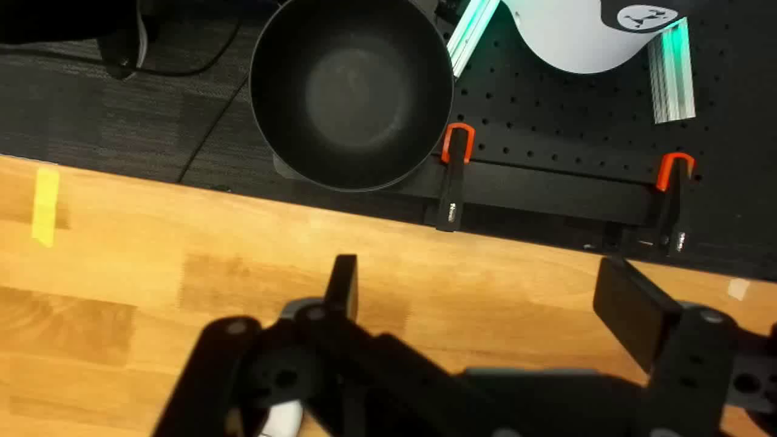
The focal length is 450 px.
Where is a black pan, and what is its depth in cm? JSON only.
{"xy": [352, 91], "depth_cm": 49.2}
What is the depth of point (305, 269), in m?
0.534
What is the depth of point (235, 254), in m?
0.530
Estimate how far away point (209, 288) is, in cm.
53.3
